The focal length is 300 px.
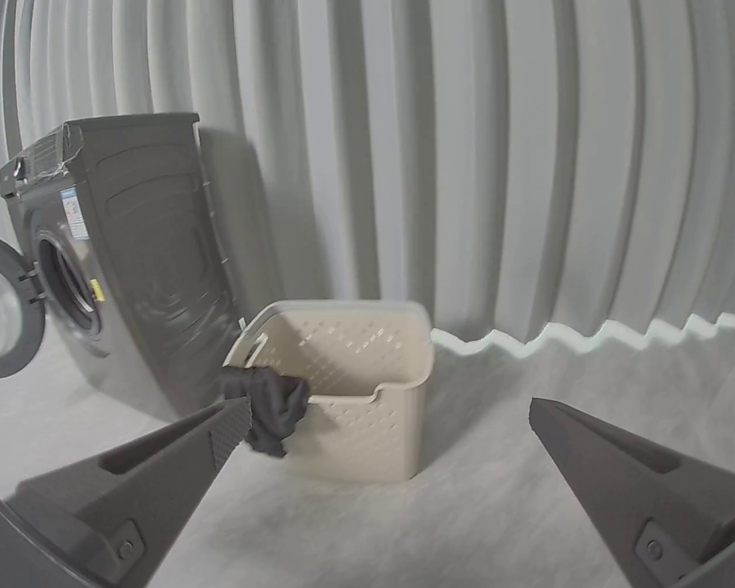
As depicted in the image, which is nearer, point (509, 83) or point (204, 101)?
point (509, 83)

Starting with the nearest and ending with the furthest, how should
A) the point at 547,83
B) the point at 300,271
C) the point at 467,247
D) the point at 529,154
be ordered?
the point at 547,83, the point at 529,154, the point at 467,247, the point at 300,271

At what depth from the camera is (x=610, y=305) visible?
0.928 meters

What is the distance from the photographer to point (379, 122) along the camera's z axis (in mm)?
765

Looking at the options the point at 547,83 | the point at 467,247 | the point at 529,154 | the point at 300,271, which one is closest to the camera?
the point at 547,83

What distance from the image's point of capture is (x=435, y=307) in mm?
1057

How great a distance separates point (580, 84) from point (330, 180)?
80.8cm

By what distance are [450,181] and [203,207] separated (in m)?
0.739

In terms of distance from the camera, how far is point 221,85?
0.771m

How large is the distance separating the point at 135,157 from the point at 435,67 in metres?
0.814

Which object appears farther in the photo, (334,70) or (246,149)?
(246,149)

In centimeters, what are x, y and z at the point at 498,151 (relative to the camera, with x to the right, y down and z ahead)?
(36.7, -39.2, 73.5)

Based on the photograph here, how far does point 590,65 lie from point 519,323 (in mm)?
848

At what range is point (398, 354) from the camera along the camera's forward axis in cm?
75.2

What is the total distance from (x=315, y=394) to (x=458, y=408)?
16.33 inches

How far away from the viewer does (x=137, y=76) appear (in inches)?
31.14

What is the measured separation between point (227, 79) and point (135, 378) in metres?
0.940

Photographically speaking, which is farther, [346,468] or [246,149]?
[246,149]

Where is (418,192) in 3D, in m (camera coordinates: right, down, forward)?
(0.145, -0.290, 0.826)

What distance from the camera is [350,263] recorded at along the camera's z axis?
3.147 ft

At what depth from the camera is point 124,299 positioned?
58.9 cm

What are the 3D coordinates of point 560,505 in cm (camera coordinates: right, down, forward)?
(41.6, 49.3, 53.5)

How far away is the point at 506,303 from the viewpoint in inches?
38.66
